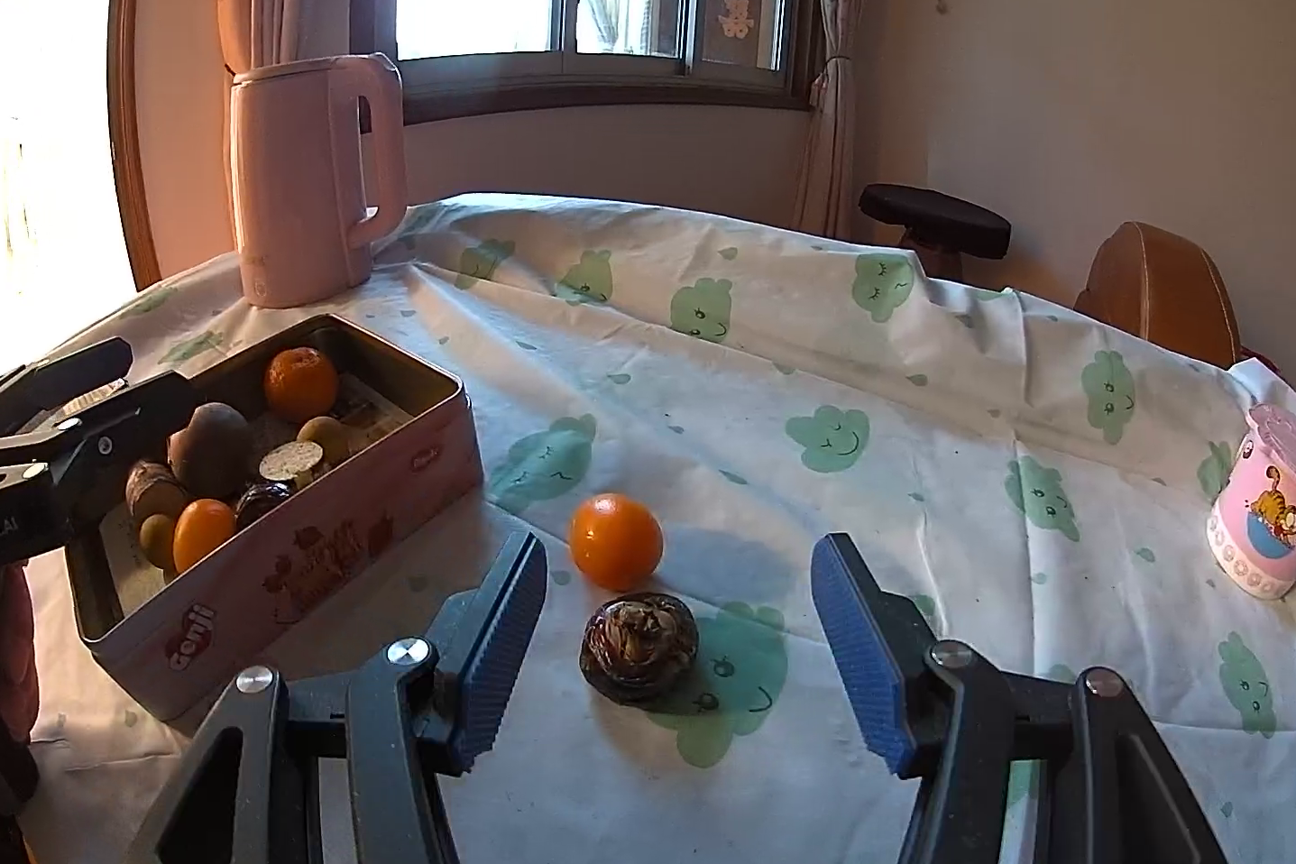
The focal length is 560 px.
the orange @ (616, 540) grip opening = 36 mm
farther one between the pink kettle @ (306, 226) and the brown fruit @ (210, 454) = the pink kettle
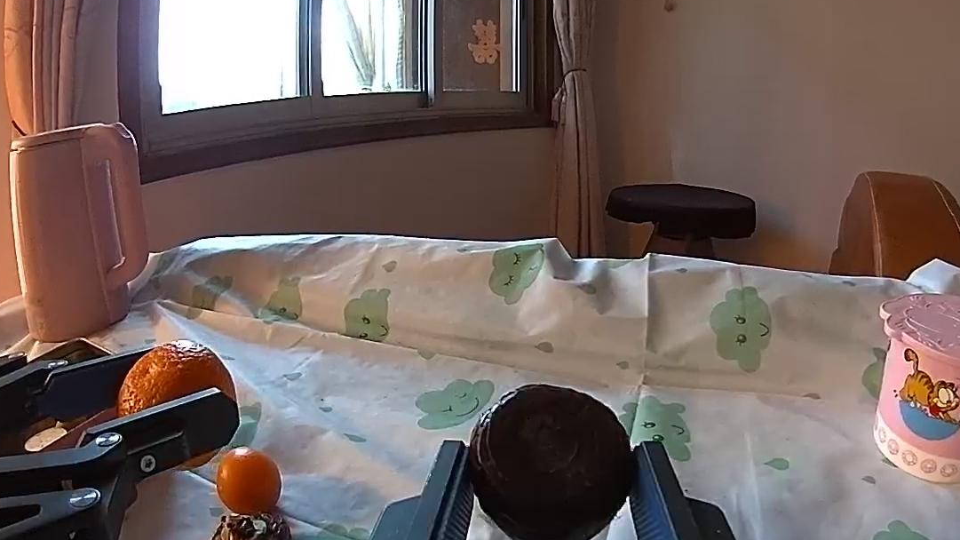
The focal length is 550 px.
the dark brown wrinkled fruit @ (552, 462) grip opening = 36 mm
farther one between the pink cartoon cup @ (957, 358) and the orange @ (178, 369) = the pink cartoon cup
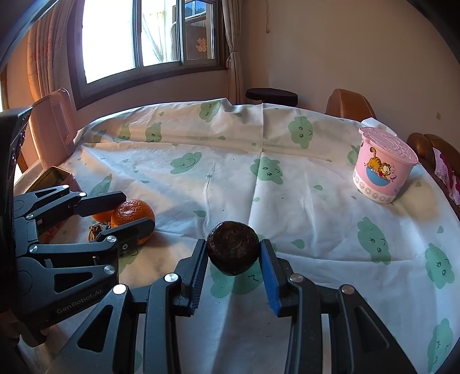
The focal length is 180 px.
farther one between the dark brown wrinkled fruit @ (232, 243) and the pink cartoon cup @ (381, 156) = the pink cartoon cup
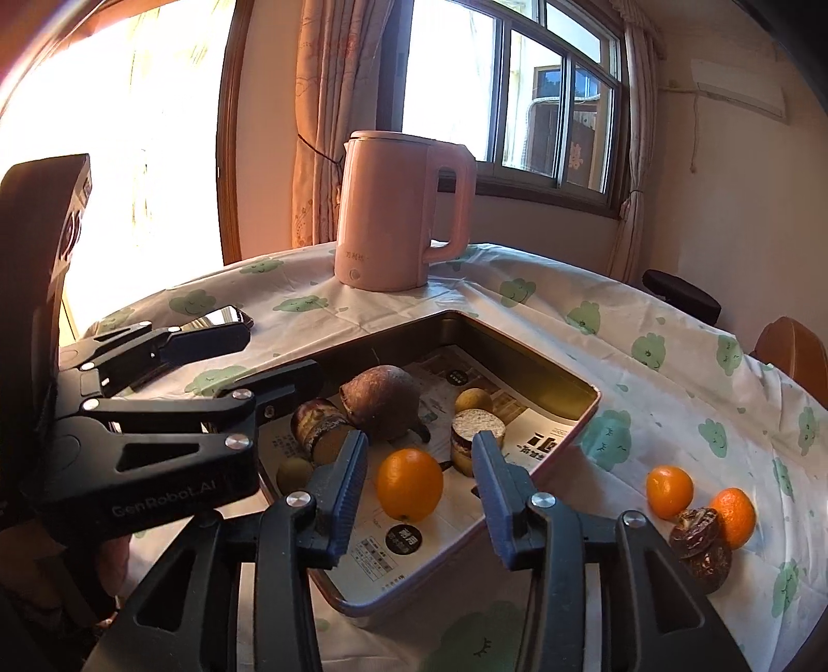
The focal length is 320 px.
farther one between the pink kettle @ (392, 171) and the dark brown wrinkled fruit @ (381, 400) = the pink kettle
